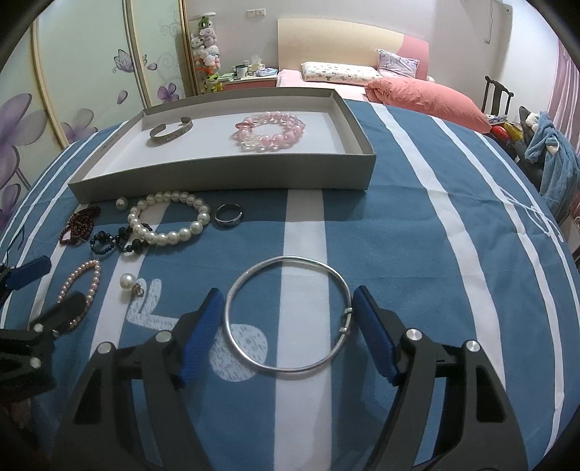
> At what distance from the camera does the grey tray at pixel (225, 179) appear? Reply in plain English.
0.165 m from the camera.
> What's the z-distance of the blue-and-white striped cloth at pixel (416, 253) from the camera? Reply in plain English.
Somewhere near 0.138 m.
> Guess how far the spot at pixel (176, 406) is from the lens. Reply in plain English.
It's 0.041 m away.
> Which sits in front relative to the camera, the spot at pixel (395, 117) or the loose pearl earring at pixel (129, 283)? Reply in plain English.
The loose pearl earring at pixel (129, 283) sits closer.
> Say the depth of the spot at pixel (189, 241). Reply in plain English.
0.147 m or so.
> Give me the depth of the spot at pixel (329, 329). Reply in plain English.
Approximately 0.110 m.
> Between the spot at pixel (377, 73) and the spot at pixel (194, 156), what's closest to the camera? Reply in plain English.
The spot at pixel (194, 156) is closer.
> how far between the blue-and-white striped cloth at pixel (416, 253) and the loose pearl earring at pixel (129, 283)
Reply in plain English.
Roughly 0.196 m.
